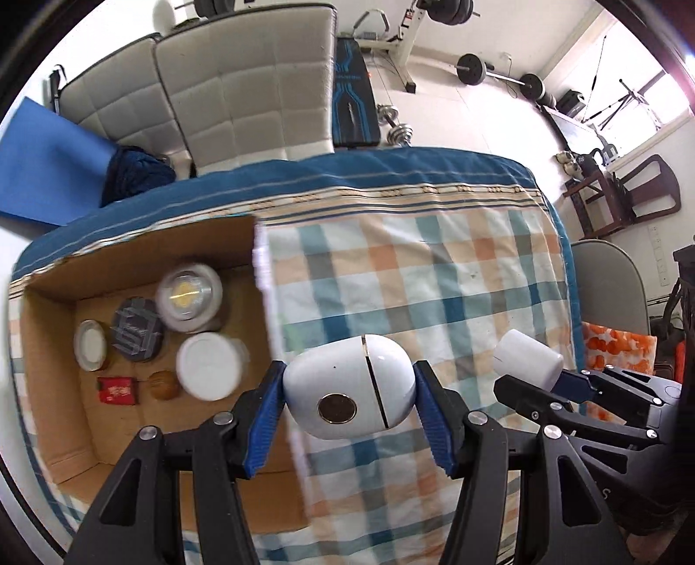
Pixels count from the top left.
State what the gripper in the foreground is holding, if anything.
It is holding a glossy white rounded object with a dark round spot and a thin gold-coloured line.

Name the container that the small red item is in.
The small red item is in the open cardboard box.

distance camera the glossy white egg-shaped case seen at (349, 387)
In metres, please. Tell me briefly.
Roughly 0.094 m.

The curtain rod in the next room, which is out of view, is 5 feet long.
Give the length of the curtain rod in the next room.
The curtain rod in the next room is 5 feet long.

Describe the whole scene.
A black gripper with blue pads is at work above a table covered with a plaid cloth, with an open cardboard box of small items on the left. Another black robotic arm or gripper is on the right near a white object. Behind the table are a pale quilted seat, weights on a light tiled floor and a dark wooden chair.

